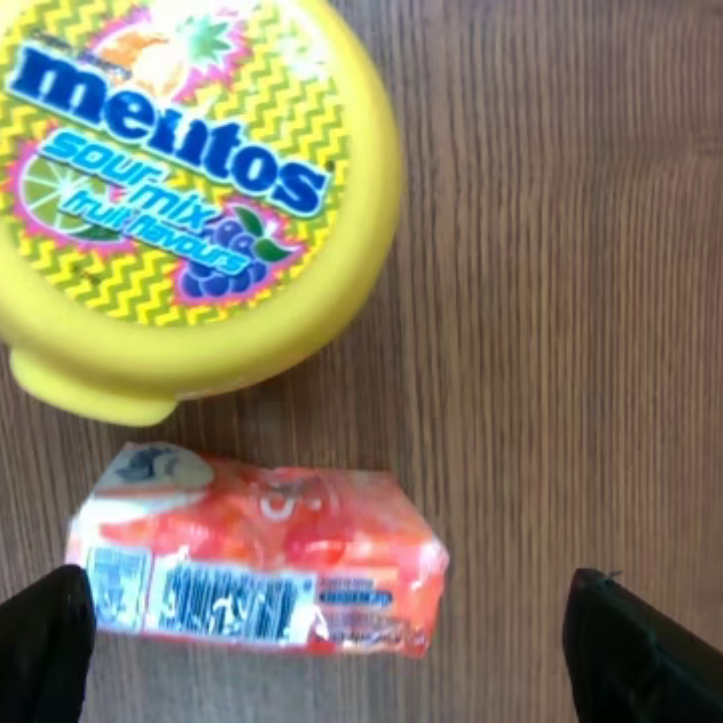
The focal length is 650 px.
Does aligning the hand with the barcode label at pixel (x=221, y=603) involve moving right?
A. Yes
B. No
B
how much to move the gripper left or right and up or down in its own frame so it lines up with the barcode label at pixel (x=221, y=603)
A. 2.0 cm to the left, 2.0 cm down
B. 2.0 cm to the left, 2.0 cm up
A
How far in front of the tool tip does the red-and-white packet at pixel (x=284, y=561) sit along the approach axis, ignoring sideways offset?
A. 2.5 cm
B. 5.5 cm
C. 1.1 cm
A
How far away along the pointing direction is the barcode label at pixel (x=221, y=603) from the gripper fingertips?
1.9 cm
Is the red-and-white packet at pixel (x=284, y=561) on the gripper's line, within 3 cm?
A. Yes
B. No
A
